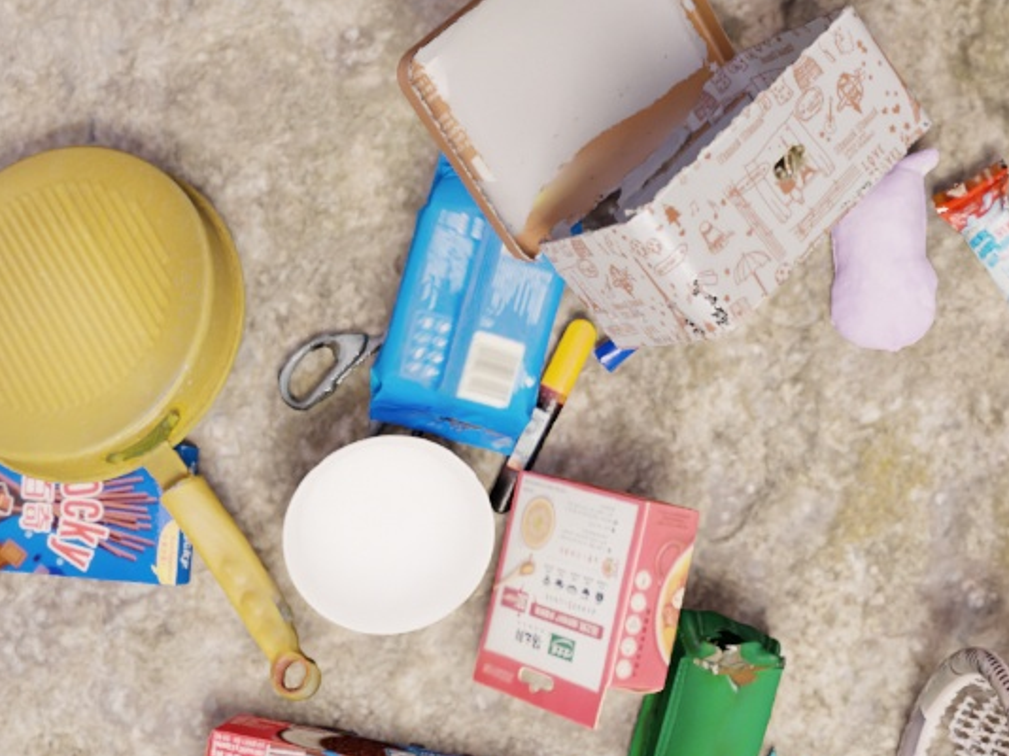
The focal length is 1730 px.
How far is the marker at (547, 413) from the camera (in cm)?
101.2
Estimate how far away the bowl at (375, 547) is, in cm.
99.2
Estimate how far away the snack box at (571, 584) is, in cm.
97.0
